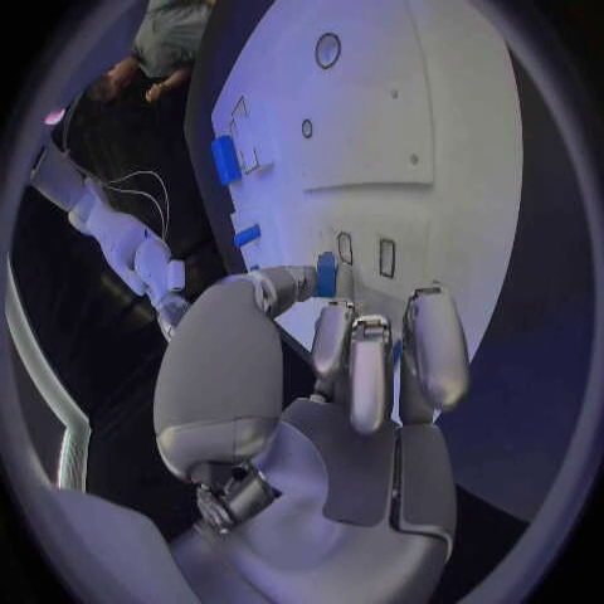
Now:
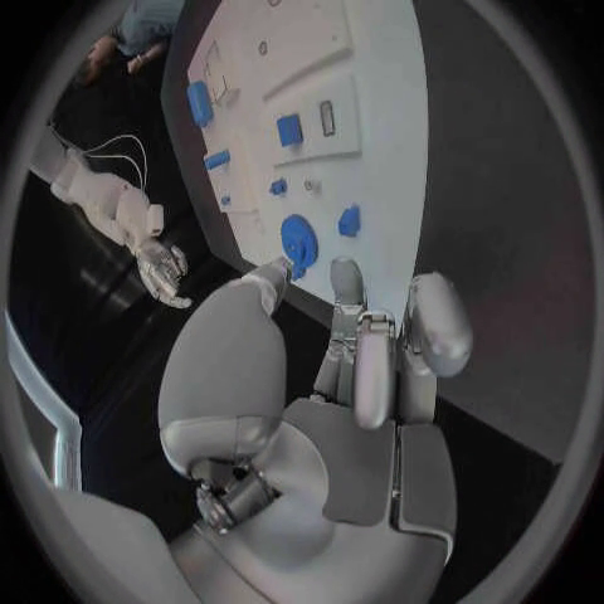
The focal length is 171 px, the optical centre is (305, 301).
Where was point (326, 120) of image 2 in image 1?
[385, 258]
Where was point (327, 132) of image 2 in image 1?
[384, 272]
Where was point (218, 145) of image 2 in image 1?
[247, 216]
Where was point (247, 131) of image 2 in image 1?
[282, 218]
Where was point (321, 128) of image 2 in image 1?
[377, 264]
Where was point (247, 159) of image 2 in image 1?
[281, 245]
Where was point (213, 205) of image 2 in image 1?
[239, 259]
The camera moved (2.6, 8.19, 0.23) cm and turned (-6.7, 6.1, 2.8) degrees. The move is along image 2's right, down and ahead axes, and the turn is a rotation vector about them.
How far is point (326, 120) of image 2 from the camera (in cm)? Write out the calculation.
Same point in image 1: (385, 258)
Lens distortion: too large to triangulate
Depth ≈ 11.2 cm
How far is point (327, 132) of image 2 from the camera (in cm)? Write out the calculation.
Same point in image 1: (384, 272)
Lens distortion: too large to triangulate
Depth ≈ 11.8 cm
